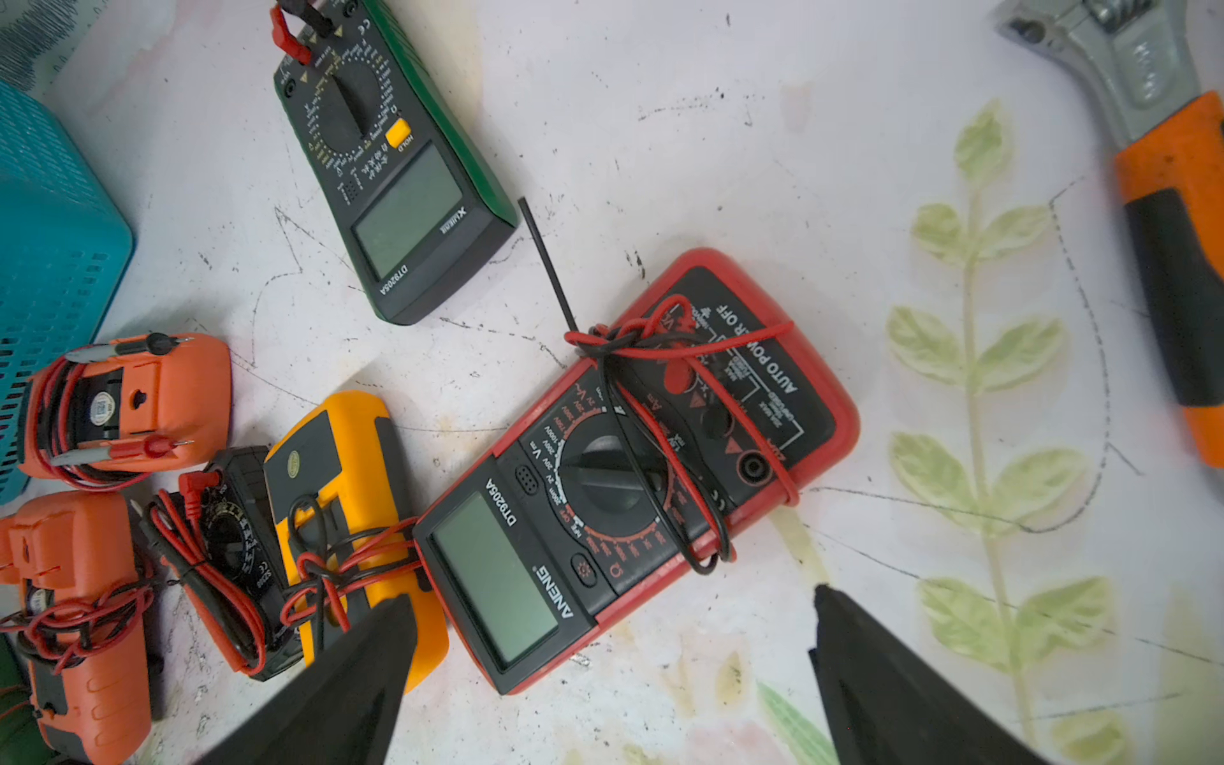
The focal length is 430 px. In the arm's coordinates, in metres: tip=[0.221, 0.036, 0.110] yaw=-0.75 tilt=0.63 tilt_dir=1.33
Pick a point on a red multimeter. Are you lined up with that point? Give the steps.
Red multimeter: pixel (630, 463)
Going straight down, the gripper lands at: (666, 541)
Offset right in the image ≈ -0.012 m
Offset up in the image ≈ 0.024 m
Image right, in the arm's axes = (cos(yaw), sin(yaw)) = (cos(-0.75), sin(-0.75)) = (0.732, -0.682)
Image up, in the arm's axes = (-sin(yaw), cos(yaw)) = (0.682, 0.732)
Move = offset right × image right + offset up × image up = -0.012 × (0.732, -0.682) + 0.024 × (0.682, 0.732) = (0.008, 0.026) m
Target = tip + move = (0.221, 0.036) + (0.008, 0.026) = (0.229, 0.062) m
Length of the move = √(0.008² + 0.026²) = 0.027 m
Lined up (within 0.02 m)? 0.027 ≥ 0.02, so no
